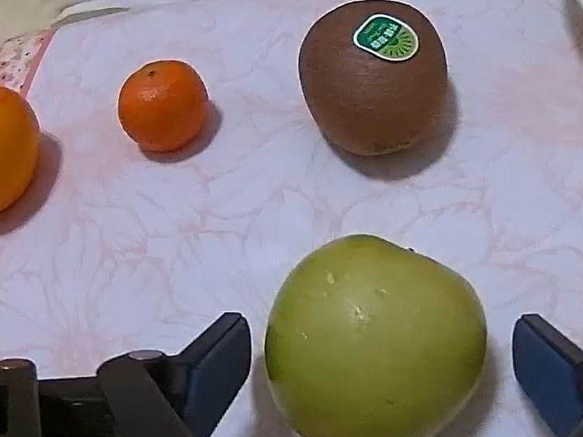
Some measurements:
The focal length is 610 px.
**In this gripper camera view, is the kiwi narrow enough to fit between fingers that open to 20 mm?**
no

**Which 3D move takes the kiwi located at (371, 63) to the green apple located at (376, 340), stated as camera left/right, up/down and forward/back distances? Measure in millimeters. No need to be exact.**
right: 2 / down: 71 / back: 72

